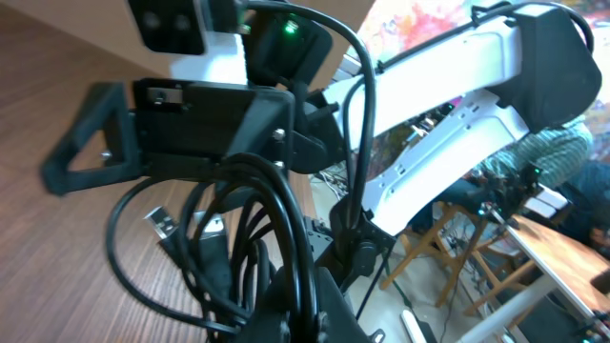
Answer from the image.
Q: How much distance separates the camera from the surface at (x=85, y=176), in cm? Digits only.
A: 16.1
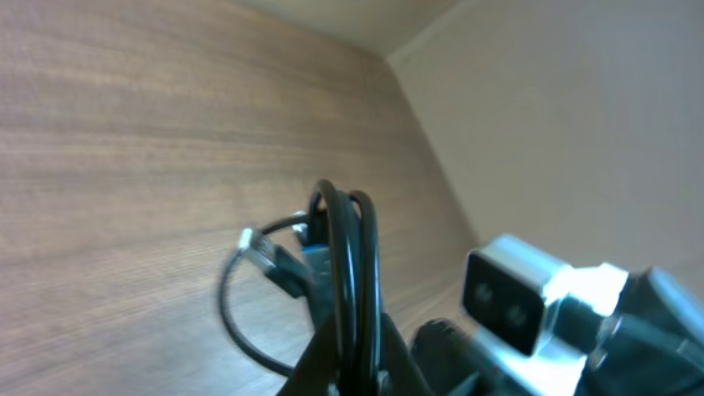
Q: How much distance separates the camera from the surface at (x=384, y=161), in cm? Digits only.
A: 70.2
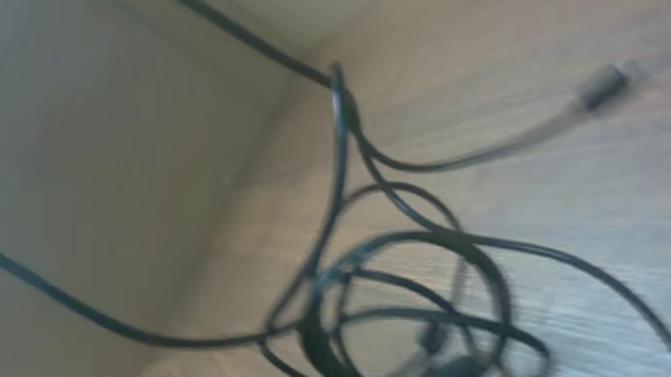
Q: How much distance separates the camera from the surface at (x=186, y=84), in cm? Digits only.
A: 92.8
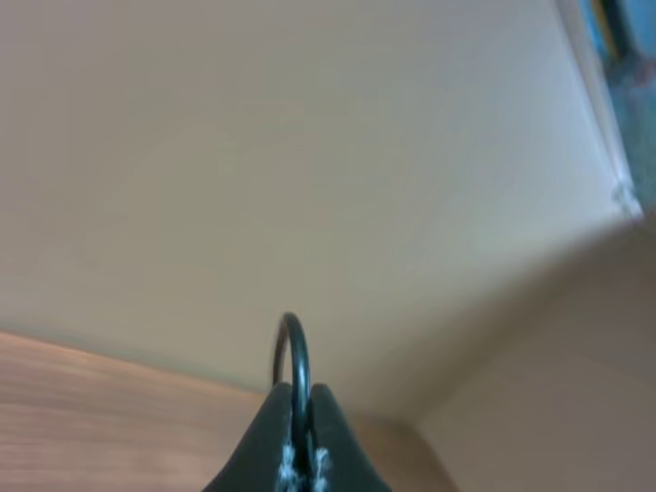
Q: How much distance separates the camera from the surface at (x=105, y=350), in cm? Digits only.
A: 58.4
